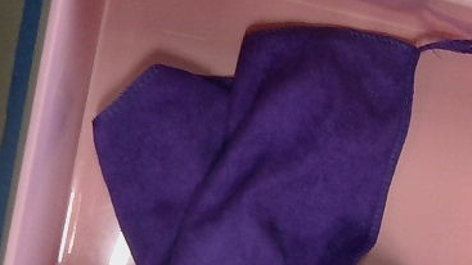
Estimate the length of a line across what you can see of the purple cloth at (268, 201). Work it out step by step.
Actual span ~ 17.3 cm
Opposite edges: (112, 201), (383, 202)
Apparent span = sqrt((383 - 112)**2 + (202 - 201)**2) = 271 px
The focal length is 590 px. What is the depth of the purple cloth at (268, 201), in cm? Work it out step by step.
Depth = focal length * actual span / apparent span = 590 * 17.3 / 271 = 37.7 cm
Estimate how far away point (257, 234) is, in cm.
35.8
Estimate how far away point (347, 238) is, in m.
0.39
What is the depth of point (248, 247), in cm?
35.7
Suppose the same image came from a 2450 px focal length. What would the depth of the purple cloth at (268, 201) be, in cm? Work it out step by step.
Depth = focal length * actual span / apparent span = 2450 * 17.3 / 271 = 156.4 cm
